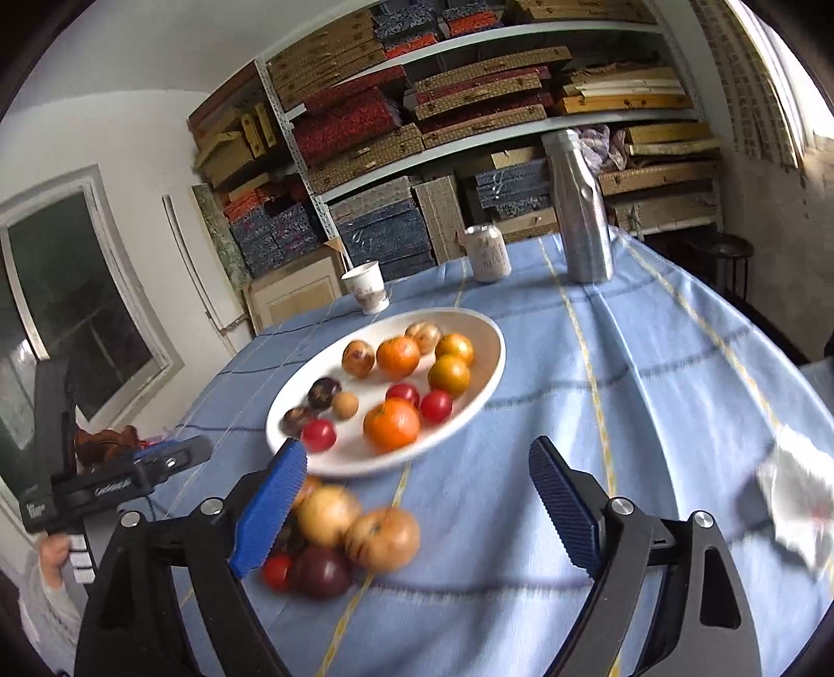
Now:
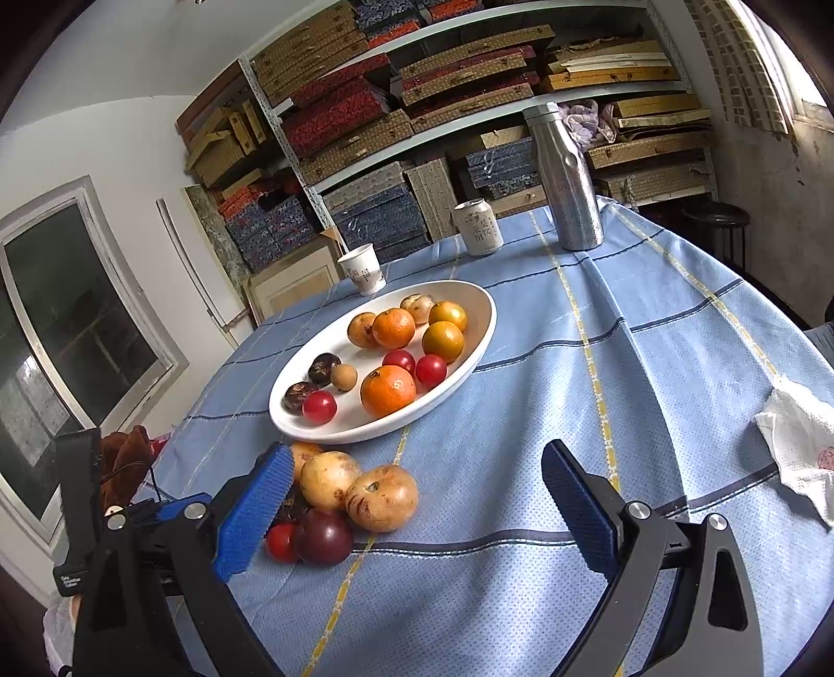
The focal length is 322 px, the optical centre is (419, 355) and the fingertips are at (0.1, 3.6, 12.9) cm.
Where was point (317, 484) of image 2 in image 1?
[315, 521]
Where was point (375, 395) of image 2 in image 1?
[378, 430]
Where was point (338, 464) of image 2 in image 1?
[337, 501]
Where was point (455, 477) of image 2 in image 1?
[457, 521]
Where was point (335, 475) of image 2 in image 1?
[334, 513]
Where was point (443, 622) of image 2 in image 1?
[442, 664]
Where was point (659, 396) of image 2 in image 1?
[664, 448]
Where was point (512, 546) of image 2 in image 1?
[513, 596]
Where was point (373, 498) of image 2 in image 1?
[374, 544]
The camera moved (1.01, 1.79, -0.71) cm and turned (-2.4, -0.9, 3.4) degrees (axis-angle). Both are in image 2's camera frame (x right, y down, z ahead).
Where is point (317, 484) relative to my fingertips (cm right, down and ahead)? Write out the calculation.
Same point in image 1: (315, 521)
Lens distortion: too large to triangulate
Estimated depth ~ 19.2 cm
Right of the camera ~ -6.7 cm
Down from the camera ~ 8.5 cm
Offset = (right, down, depth) - fingertips = (-6.7, 8.5, 19.2) - (0.1, 3.6, 12.9) = (-6.8, 4.9, 6.3) cm
Would closing now pinch that exact spot? no
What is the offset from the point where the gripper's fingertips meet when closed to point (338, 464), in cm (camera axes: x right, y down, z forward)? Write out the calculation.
Same point in image 1: (337, 501)
Lens distortion: too large to triangulate
Estimated depth ~ 20.0 cm
Right of the camera ~ -5.4 cm
Down from the camera ~ 7.2 cm
Offset = (right, down, depth) - fingertips = (-5.4, 7.2, 20.0) - (0.1, 3.6, 12.9) = (-5.5, 3.6, 7.1) cm
Would closing now pinch that exact spot? no
